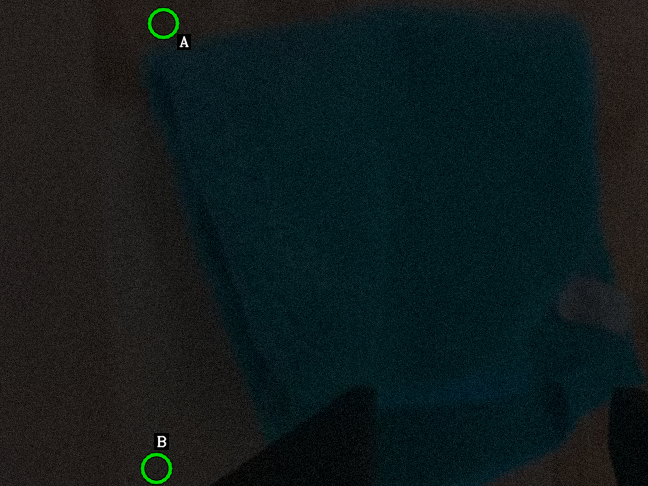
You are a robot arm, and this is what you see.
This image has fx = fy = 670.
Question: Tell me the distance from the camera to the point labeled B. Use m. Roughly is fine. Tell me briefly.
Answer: About 0.20 meters.

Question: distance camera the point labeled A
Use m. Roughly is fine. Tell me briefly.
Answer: Around 0.21 meters.

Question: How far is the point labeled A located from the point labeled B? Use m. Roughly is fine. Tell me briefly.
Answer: Approximately 0.13 meters.

